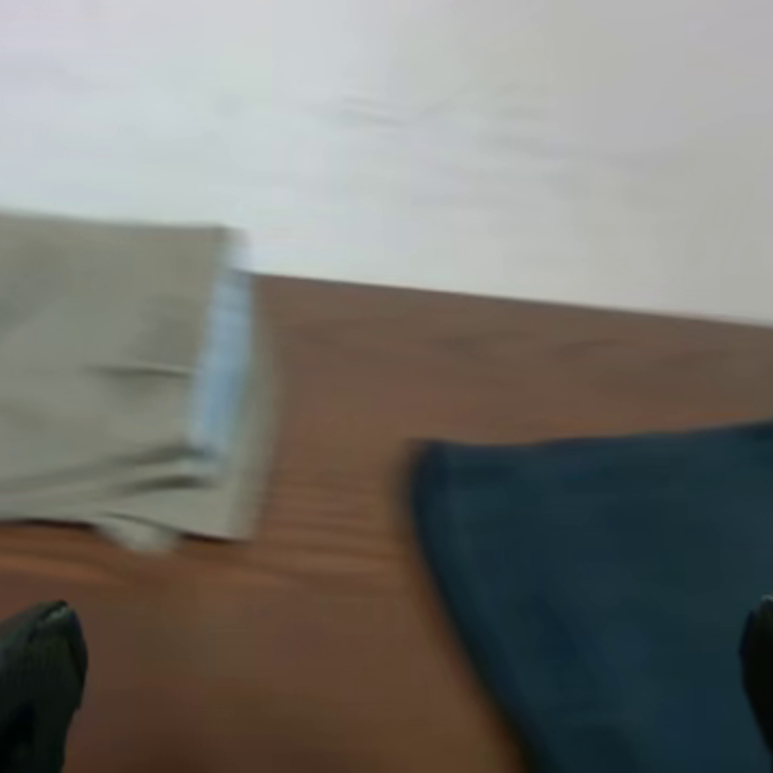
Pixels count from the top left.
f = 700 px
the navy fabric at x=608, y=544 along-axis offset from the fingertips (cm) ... 22.0
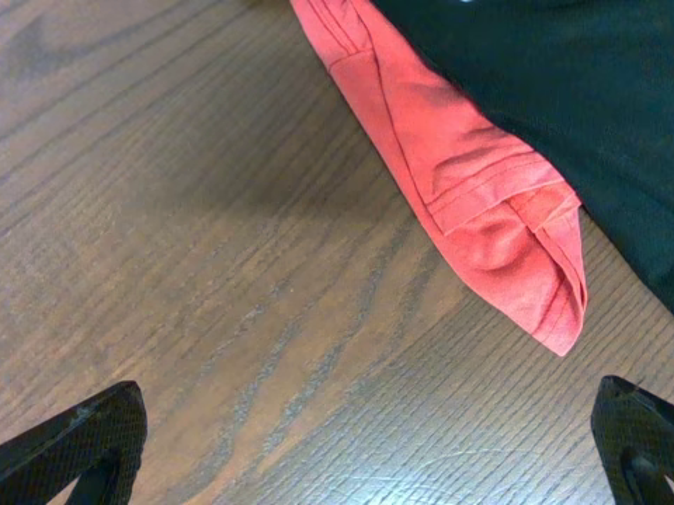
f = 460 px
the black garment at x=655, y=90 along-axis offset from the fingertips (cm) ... 16.9
